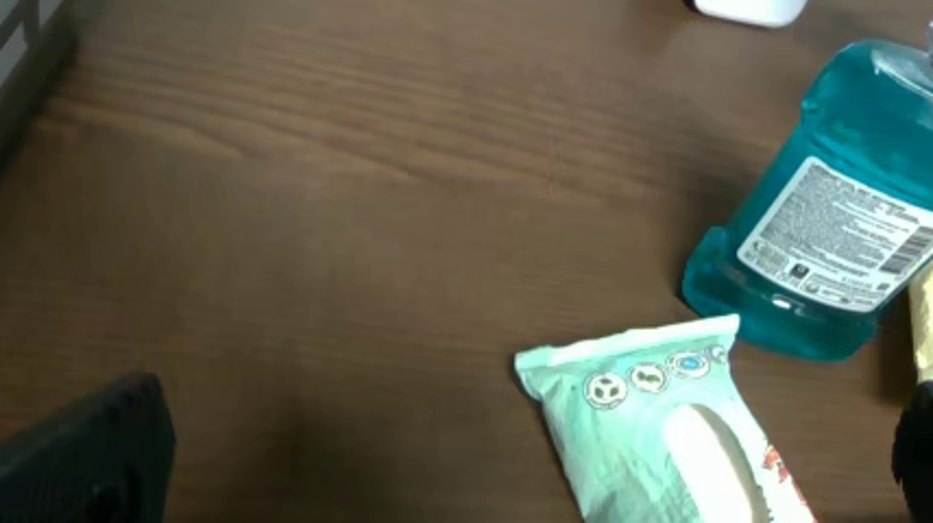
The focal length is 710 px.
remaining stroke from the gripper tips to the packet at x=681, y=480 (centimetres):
7.5
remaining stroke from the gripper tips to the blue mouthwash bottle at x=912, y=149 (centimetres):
13.2
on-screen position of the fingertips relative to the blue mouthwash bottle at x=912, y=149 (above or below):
below
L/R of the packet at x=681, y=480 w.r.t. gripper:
right
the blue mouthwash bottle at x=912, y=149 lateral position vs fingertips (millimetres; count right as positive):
114
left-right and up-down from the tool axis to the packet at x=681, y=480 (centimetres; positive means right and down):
[3.8, 9.9]
